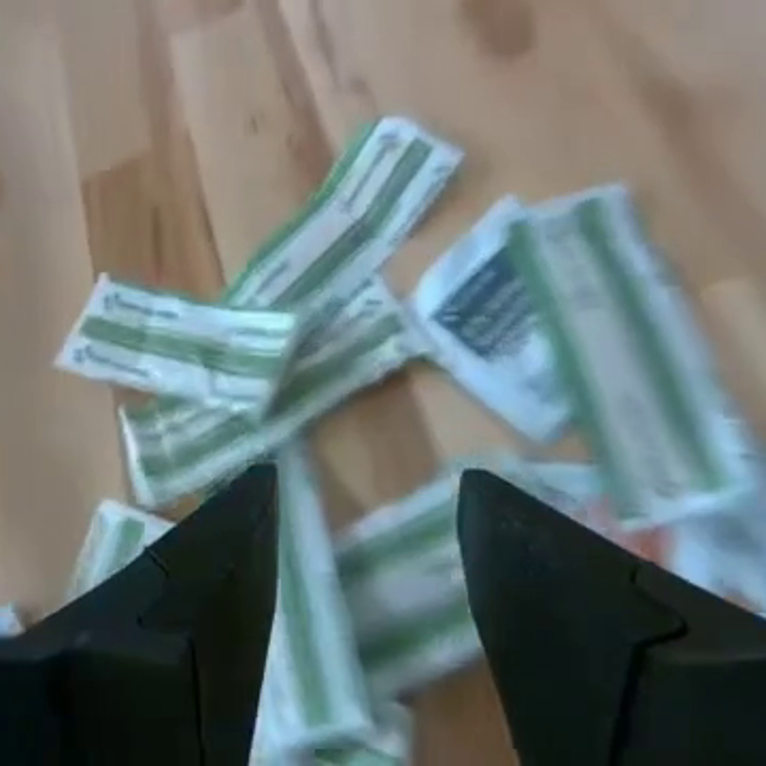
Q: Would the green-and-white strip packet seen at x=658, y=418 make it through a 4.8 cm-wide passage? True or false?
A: true
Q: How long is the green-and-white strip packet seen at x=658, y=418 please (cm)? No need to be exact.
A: about 9 cm
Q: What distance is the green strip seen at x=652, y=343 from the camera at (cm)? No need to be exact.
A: about 17 cm
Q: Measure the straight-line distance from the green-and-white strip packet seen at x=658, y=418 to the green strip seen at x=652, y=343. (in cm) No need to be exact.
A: about 2 cm
